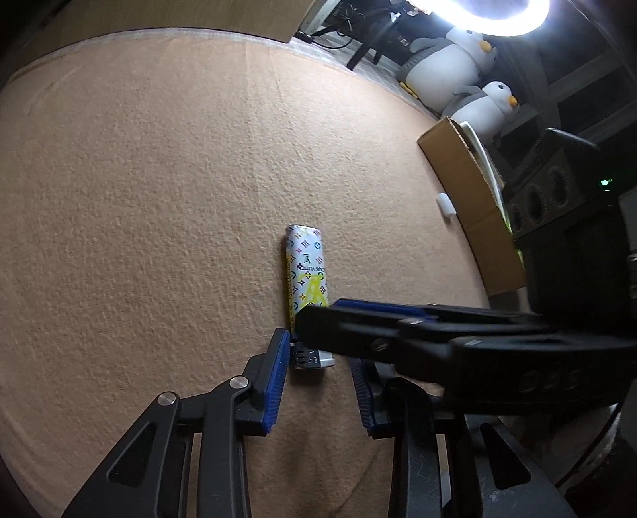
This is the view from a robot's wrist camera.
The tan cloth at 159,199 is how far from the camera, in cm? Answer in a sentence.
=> The distance between the lens and the tan cloth at 159,199 is 11.4 cm.
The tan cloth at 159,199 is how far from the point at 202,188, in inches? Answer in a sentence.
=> distance from the point at 202,188 to the tan cloth at 159,199 is roughly 1.1 in
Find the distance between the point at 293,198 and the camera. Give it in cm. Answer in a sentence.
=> The distance between the lens and the point at 293,198 is 16.1 cm.
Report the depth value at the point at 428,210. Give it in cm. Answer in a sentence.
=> Relative to the camera, the point at 428,210 sits at a depth of 25.2 cm.
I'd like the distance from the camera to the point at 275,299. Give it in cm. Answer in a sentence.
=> The depth of the point at 275,299 is 13.4 cm.
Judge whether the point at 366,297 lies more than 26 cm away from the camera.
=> no
